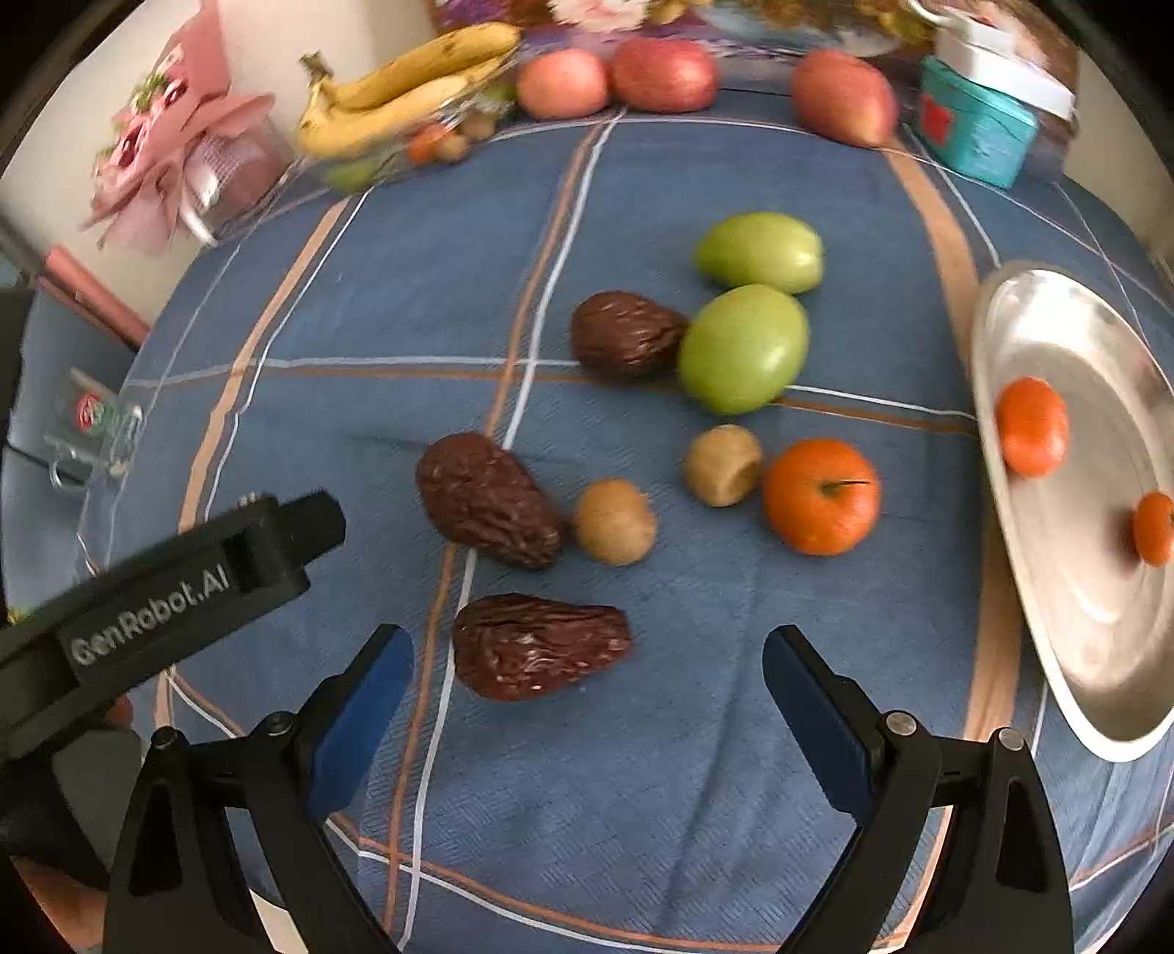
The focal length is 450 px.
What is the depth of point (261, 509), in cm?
7.3
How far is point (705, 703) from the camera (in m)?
0.13
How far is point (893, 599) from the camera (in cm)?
12.2
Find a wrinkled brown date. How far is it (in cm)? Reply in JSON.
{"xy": [515, 647], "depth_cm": 12.0}
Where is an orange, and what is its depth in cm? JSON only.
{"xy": [821, 488], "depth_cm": 11.5}
